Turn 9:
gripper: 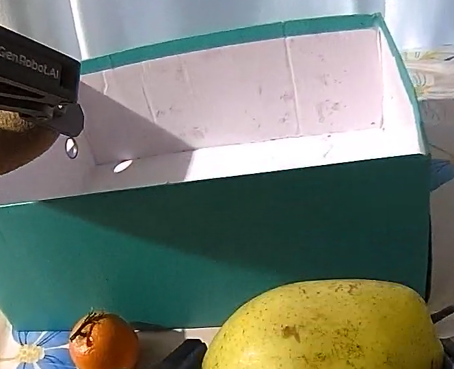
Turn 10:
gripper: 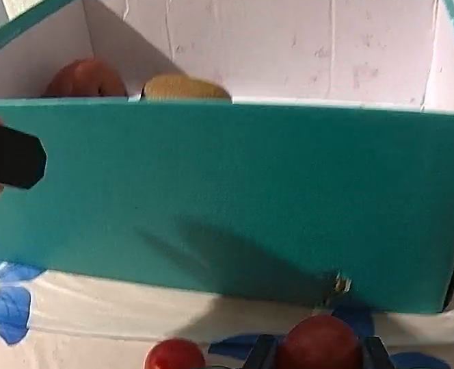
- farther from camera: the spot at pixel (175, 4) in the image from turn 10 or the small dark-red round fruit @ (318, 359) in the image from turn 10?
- the spot at pixel (175, 4) in the image from turn 10
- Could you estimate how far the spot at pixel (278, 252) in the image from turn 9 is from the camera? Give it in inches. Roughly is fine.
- 10 in
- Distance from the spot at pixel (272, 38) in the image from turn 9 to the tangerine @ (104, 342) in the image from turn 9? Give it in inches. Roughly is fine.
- 10 in
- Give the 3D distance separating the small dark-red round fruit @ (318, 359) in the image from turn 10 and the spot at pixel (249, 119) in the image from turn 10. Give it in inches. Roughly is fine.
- 4 in
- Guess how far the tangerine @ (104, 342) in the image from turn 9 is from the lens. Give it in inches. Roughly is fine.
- 11 in
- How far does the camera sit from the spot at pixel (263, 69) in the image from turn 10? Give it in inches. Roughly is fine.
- 15 in
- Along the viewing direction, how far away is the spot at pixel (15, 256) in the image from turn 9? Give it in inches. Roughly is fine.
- 11 in
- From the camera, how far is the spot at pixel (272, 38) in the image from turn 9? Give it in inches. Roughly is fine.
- 16 in
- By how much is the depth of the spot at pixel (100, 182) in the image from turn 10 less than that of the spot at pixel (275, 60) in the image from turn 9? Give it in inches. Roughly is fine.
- 7 in
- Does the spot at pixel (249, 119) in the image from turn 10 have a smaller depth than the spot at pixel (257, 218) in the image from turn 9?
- yes
